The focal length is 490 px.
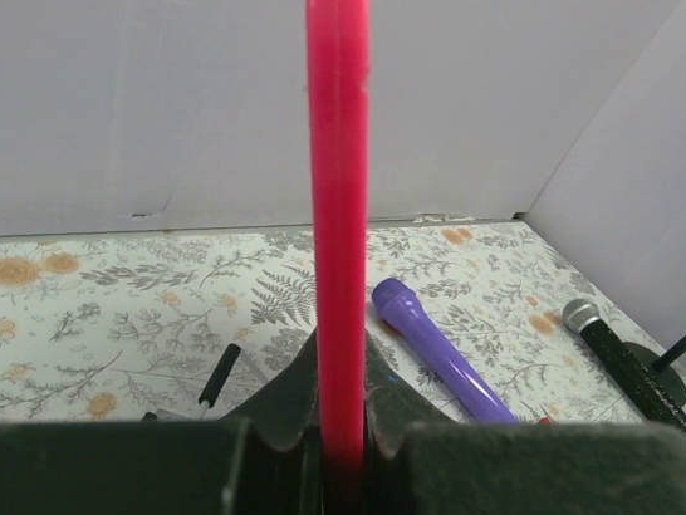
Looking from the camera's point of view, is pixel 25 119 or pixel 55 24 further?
pixel 25 119

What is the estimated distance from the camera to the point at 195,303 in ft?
1.609

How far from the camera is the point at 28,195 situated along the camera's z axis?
1.580 ft

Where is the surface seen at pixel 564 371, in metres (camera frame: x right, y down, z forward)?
(0.292, 0.150, 0.639)

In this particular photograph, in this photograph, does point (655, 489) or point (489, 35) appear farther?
point (489, 35)

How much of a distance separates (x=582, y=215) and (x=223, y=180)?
2.298 feet

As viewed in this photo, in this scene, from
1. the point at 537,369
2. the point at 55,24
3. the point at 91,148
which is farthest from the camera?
the point at 537,369

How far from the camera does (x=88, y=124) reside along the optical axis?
1.535 feet

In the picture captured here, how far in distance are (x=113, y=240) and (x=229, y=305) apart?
14.2cm

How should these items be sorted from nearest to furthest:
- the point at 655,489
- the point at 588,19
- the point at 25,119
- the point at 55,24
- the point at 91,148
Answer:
the point at 655,489 < the point at 55,24 < the point at 25,119 < the point at 91,148 < the point at 588,19

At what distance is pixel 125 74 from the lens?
45.6 centimetres

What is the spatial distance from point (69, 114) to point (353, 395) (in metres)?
0.481

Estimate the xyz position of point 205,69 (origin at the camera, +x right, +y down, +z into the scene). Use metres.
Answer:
(-0.136, -0.185, 0.492)

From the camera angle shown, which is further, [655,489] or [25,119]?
[25,119]

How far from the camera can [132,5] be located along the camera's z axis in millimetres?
423

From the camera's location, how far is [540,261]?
87.1 centimetres

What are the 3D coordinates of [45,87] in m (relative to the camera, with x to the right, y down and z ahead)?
(-0.257, -0.147, 0.429)

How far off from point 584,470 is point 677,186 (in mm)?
963

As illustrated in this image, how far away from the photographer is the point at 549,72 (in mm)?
769

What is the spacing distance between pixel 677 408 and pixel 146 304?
2.126 ft

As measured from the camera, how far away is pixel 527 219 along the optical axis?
1.038 meters

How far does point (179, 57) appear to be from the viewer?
0.471 meters

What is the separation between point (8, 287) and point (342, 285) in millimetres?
462
